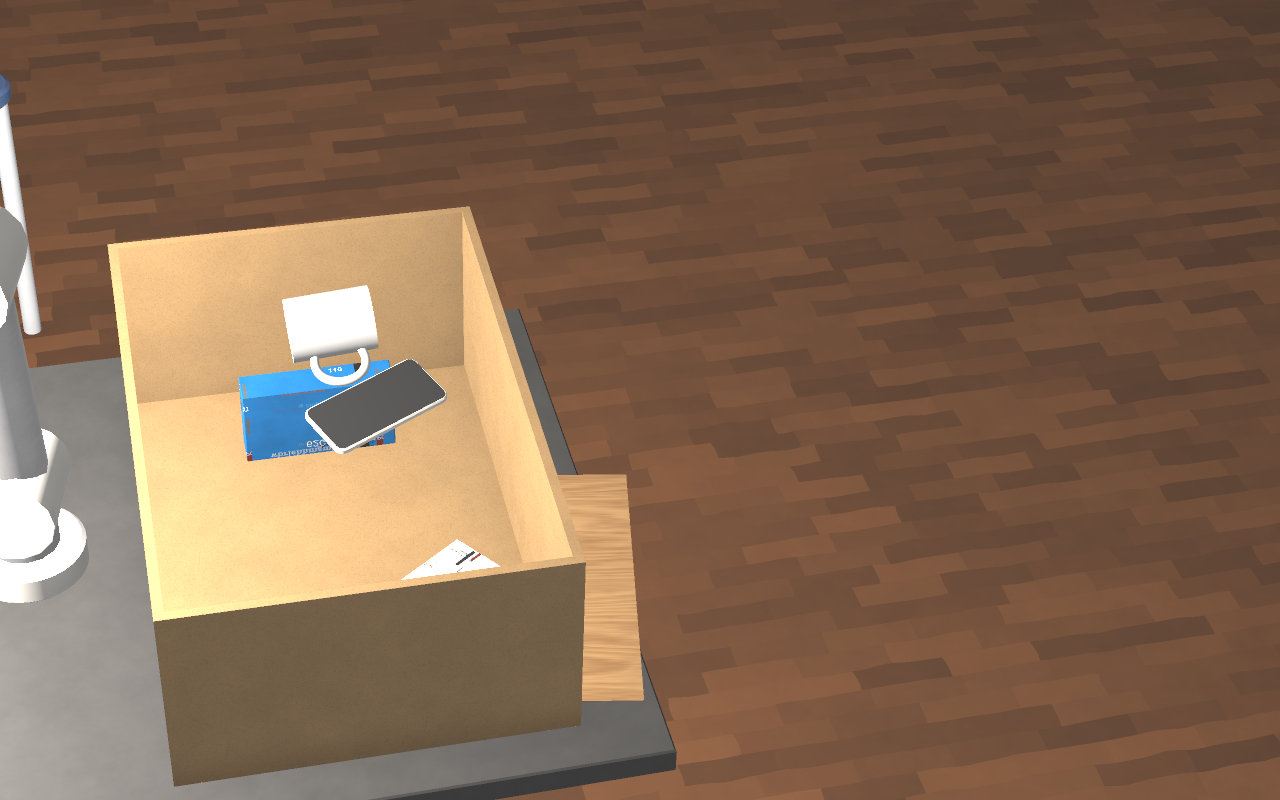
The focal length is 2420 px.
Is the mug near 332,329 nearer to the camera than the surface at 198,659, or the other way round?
The surface at 198,659
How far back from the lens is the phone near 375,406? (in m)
Approximately 2.62 meters
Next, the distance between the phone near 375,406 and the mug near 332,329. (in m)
Approximately 0.10 meters
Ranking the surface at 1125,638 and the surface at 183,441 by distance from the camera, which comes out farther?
The surface at 1125,638
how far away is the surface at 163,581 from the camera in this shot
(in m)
Approximately 2.54 meters
